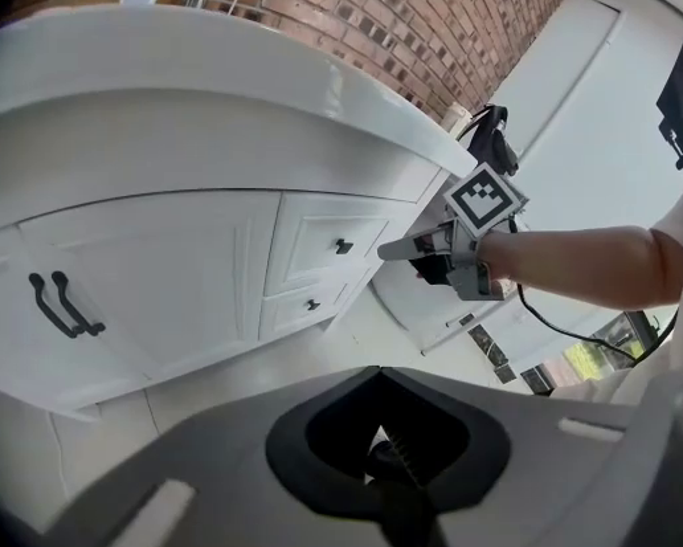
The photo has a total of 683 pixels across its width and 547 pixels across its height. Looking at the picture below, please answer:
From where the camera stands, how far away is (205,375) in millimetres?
575

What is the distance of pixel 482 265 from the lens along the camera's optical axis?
0.21m

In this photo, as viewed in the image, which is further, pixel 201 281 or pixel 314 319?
pixel 314 319

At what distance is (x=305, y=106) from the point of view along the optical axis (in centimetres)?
14.5

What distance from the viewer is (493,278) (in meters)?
0.22

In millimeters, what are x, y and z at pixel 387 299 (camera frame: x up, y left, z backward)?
(-152, -256, -1103)

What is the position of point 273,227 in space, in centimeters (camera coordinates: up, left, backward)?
(6.7, 10.0, -28.5)

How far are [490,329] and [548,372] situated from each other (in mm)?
596

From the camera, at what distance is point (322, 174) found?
256 mm

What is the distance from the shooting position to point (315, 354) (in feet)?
2.59

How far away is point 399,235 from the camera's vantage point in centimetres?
50.6

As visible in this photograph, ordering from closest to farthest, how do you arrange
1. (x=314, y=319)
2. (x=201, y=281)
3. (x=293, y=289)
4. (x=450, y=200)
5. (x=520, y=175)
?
(x=450, y=200) < (x=201, y=281) < (x=293, y=289) < (x=314, y=319) < (x=520, y=175)

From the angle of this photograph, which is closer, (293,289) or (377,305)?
(293,289)

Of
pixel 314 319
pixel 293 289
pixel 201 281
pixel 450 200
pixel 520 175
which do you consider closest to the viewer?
pixel 450 200

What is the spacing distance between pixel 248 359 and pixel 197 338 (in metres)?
0.34

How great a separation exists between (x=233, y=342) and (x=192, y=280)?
0.880 feet

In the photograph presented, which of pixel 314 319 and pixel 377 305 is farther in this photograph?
pixel 377 305

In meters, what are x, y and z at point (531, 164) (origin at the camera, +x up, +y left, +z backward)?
(0.689, -1.162, -0.808)

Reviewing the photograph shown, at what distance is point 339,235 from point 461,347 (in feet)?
4.08

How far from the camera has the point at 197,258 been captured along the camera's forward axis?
249 millimetres

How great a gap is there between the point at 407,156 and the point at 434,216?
3.885 ft

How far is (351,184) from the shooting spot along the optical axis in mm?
297

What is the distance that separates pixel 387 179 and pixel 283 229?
195 mm
